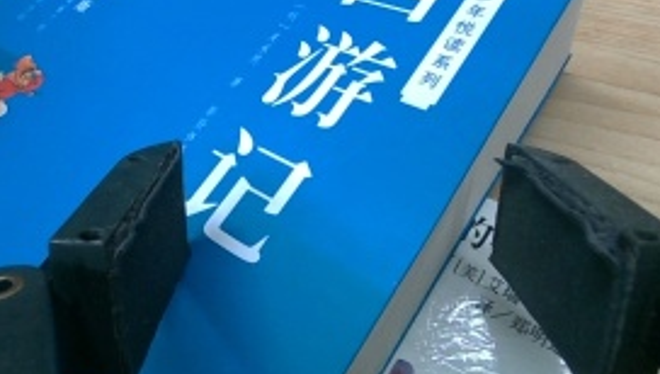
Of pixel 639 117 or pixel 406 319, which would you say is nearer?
pixel 406 319

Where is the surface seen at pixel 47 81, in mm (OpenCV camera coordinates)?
(-77, -28, 136)

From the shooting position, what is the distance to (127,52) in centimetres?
12.7

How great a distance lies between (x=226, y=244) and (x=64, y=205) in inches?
1.46

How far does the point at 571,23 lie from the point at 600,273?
0.217 feet

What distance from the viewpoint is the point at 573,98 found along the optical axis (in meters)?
0.15

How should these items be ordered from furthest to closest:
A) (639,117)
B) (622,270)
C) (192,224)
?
1. (639,117)
2. (192,224)
3. (622,270)

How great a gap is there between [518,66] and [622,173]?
0.05 meters

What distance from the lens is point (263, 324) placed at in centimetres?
8.1

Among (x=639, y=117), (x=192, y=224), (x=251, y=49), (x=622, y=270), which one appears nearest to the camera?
(x=622, y=270)

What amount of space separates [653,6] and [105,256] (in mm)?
172

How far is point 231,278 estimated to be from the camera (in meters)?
0.09

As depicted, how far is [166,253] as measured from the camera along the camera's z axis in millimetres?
78

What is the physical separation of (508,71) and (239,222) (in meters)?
0.06

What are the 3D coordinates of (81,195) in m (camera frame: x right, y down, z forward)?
(-0.049, 0.002, 0.101)

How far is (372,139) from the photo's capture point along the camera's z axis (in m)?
0.10

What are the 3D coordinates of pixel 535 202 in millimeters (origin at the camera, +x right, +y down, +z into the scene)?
(31, 2, 84)

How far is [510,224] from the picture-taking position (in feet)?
0.30

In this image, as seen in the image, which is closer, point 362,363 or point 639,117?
point 362,363

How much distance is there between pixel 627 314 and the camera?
67 mm

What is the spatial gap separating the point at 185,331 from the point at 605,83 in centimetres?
13.3

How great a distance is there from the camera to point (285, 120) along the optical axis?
11.0 cm

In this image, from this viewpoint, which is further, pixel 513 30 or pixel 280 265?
pixel 513 30
